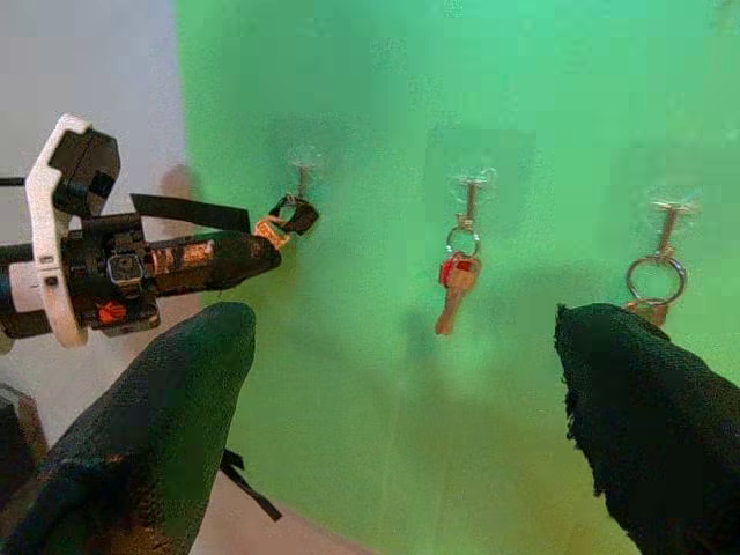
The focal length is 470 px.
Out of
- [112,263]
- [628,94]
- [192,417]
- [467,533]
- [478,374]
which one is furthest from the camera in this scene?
[467,533]

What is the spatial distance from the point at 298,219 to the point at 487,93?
0.126 metres

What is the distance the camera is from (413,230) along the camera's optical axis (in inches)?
10.15

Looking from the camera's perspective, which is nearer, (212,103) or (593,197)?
(593,197)

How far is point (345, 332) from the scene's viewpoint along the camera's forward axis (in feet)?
1.000

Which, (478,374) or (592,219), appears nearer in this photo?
(592,219)

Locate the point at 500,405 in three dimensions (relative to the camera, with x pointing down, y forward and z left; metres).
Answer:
(0.075, 0.268, -0.074)

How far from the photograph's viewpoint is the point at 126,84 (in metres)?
0.331

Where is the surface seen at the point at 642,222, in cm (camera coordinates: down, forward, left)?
(-2.2, 20.6, -11.9)

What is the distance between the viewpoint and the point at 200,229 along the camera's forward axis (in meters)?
0.337

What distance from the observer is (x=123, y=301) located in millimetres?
235

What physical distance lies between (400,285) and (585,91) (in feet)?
0.440

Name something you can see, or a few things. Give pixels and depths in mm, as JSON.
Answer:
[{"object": "red-headed key", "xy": [454, 276], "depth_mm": 250}]

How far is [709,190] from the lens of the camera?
0.630 ft

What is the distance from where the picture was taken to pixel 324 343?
31.6cm

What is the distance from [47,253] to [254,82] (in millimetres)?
145

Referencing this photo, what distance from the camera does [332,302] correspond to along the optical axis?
0.988 ft

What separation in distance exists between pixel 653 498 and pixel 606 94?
0.587 ft
